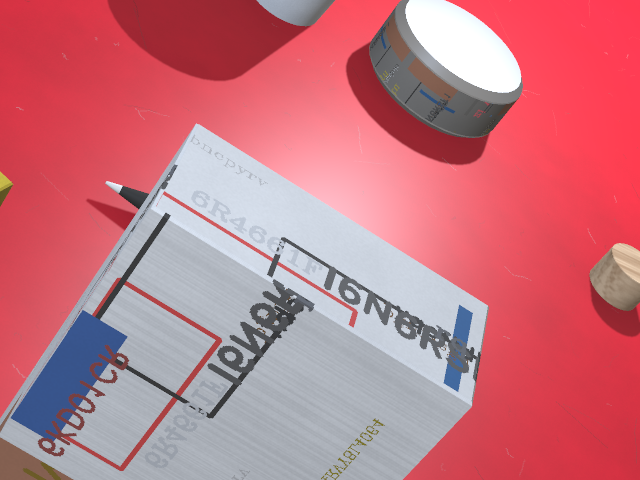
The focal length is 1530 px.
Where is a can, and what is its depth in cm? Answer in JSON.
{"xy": [445, 67], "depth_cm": 81.2}
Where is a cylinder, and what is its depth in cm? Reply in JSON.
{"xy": [618, 277], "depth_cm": 79.7}
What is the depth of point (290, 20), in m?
0.828
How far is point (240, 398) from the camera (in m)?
0.380
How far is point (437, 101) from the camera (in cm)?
81.9
